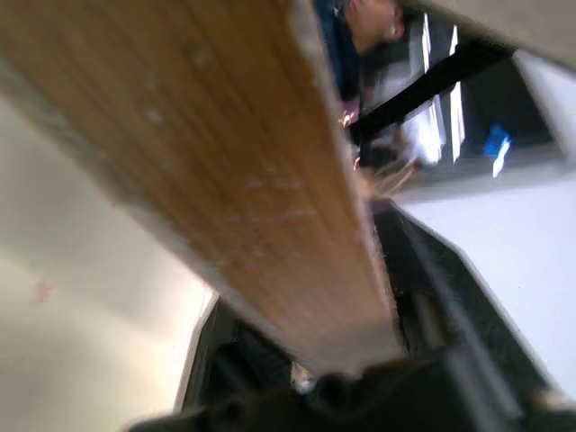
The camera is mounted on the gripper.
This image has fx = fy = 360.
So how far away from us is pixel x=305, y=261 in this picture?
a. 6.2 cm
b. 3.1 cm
a
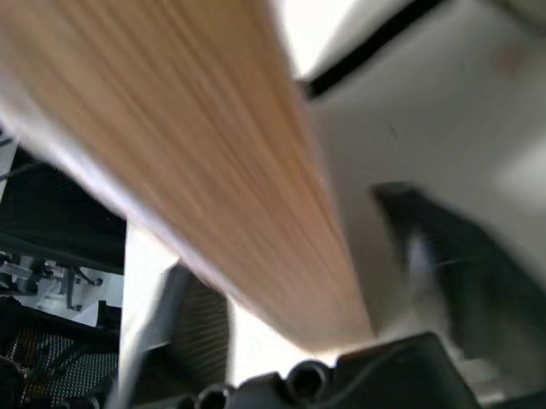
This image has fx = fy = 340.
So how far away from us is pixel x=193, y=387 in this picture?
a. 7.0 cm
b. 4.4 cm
a
